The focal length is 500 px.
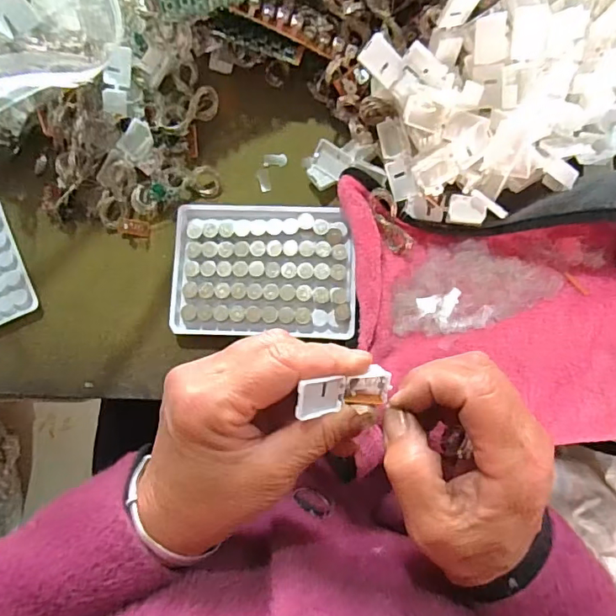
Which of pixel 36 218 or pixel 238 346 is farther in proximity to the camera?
pixel 36 218

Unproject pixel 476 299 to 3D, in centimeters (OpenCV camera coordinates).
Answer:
(11.8, -0.6, 34.5)

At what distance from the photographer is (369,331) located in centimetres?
33.7

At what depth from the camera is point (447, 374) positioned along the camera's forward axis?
0.234 m

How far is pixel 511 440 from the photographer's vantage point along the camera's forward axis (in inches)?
8.58

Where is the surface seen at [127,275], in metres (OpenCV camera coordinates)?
(-0.135, -0.023, 0.379)

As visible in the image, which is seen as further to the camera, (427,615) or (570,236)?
(570,236)

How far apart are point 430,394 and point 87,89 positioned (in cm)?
32.6

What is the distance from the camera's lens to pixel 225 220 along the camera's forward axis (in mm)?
365

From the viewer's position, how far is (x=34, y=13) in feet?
1.143

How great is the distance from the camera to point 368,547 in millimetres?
299

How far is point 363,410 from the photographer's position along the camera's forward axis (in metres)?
0.247

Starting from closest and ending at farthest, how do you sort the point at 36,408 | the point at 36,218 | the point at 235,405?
the point at 235,405, the point at 36,218, the point at 36,408

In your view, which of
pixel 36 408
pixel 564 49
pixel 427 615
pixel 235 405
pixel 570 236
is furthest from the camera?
pixel 36 408

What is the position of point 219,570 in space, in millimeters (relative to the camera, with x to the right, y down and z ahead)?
(-45, 133, 246)

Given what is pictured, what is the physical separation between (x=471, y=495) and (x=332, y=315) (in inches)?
6.16

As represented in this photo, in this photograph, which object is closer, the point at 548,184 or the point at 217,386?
the point at 217,386

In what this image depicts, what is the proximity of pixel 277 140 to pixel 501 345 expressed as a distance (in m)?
0.223

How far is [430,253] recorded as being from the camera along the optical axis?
35.5 centimetres

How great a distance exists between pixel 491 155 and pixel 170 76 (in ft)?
0.795

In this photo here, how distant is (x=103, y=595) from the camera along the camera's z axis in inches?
8.80

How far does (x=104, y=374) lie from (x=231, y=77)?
0.245 m

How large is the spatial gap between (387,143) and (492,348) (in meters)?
0.161
